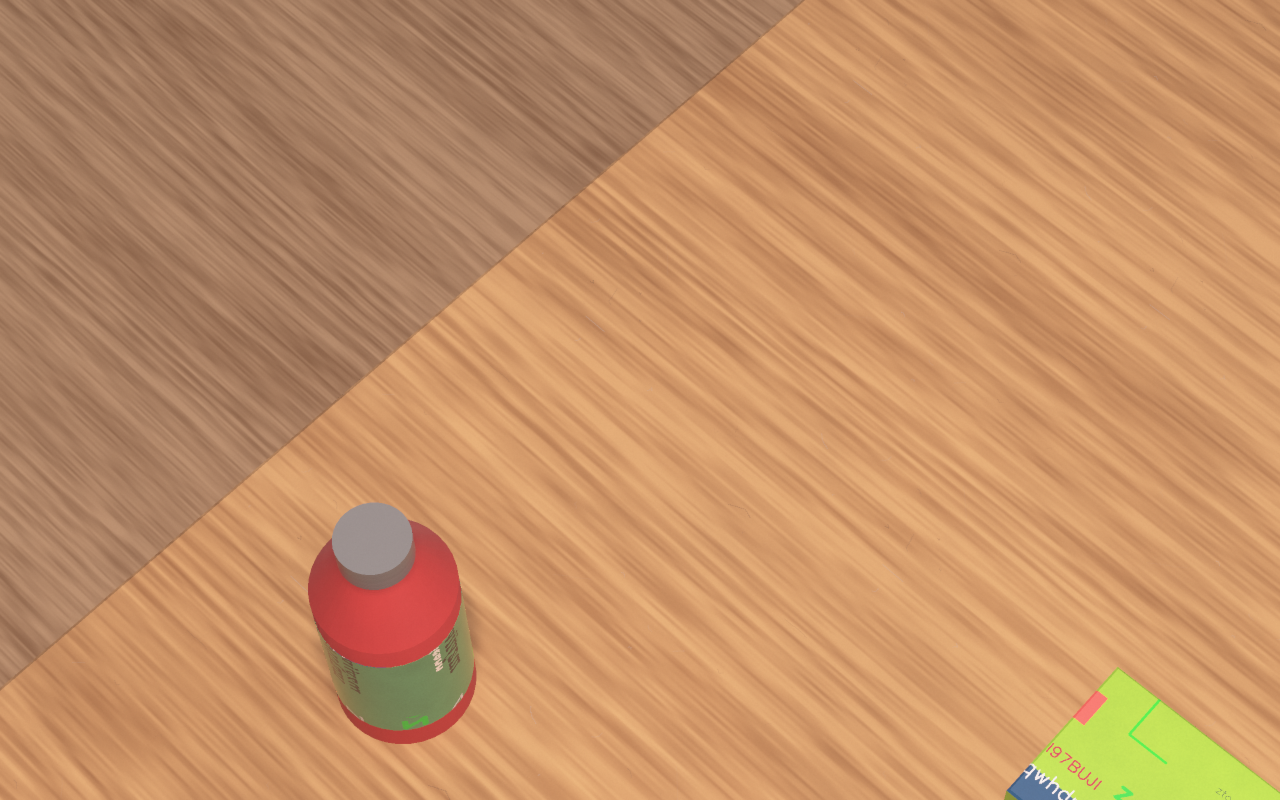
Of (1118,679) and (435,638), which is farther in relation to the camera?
(435,638)

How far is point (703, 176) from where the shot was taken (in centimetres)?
123.9

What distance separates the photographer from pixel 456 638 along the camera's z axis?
1056mm

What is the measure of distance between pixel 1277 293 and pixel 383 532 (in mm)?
435

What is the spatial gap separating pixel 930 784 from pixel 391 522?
25.1cm

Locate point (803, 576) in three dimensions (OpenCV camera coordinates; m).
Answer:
(0.069, 0.074, 1.140)

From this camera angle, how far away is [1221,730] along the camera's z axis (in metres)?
1.102

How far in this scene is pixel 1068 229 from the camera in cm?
122.1

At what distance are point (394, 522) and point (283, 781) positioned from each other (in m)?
0.151

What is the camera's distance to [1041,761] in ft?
2.901

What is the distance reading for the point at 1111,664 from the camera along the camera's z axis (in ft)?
3.665

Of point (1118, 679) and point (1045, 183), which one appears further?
point (1045, 183)

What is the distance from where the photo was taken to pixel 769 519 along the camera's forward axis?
115.3cm

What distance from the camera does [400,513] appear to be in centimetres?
101.2

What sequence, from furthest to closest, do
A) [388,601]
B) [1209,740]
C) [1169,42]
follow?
[1169,42] > [388,601] > [1209,740]

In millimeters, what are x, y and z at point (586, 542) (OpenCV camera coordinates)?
(-23, 60, 1150)

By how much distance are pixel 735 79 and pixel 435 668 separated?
35.1 cm

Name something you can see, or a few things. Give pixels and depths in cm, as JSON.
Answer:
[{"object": "bottle", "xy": [393, 625], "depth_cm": 102.2}]
